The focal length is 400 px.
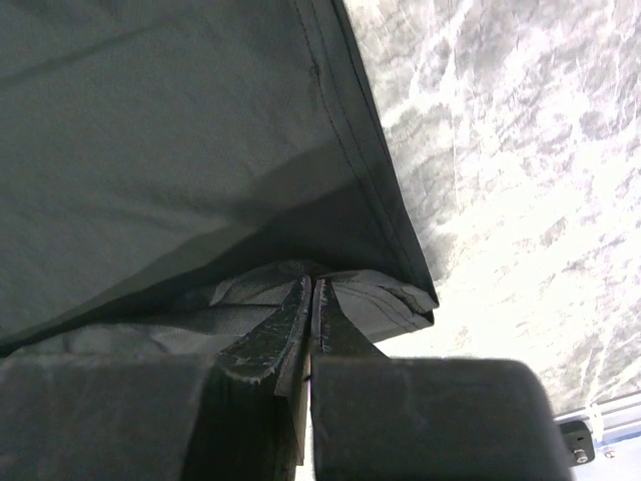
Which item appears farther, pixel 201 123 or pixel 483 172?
pixel 483 172

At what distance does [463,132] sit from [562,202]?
0.08 m

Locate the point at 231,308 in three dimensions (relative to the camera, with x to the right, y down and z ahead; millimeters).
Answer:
(-58, 42, 236)

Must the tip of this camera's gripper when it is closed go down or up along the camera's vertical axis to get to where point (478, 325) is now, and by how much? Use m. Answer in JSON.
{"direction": "down", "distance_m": 0.043}

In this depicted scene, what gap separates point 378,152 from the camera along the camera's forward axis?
0.652ft

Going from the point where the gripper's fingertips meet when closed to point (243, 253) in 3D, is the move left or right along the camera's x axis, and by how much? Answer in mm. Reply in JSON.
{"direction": "left", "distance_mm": 44}

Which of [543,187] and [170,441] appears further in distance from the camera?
[543,187]

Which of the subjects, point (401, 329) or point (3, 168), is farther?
point (401, 329)

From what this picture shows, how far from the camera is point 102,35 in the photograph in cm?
16.4

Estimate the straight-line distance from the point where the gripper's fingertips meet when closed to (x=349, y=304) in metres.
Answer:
0.09

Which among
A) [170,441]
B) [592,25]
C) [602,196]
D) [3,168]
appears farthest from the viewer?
[602,196]

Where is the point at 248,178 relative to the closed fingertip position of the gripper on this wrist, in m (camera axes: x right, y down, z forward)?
(-0.036, -0.049, 0.055)

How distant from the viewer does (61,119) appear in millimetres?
182

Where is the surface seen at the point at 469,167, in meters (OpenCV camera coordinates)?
(0.074, -0.037, 0.208)

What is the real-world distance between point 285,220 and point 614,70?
0.18 meters

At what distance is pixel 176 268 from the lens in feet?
0.77

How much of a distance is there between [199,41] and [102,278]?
15.2 centimetres

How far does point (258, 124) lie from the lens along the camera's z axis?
0.620 ft

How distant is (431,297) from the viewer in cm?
25.1

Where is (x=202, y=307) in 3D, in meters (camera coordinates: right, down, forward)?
(-0.078, 0.043, 0.245)

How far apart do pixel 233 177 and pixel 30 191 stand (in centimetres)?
10.6

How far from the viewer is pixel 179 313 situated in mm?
246

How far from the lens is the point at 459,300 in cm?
26.3

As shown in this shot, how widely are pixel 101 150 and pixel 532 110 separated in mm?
212

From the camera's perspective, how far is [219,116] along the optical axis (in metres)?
0.19

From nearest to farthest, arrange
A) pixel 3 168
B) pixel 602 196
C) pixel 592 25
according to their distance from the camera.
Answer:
1. pixel 592 25
2. pixel 3 168
3. pixel 602 196

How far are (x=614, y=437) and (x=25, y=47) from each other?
0.53 m
